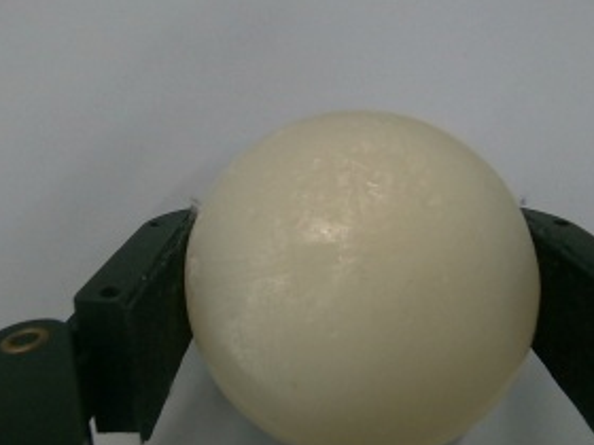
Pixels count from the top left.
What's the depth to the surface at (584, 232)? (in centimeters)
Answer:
8.3 centimeters.
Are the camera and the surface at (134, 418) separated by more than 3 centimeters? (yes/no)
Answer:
yes
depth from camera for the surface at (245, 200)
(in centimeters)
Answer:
That's 8.1 centimeters.
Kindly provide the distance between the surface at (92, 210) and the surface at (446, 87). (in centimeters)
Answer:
Around 10.6 centimeters.
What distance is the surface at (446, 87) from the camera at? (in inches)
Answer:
5.2 inches.
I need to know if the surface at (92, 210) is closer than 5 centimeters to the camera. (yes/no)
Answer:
no
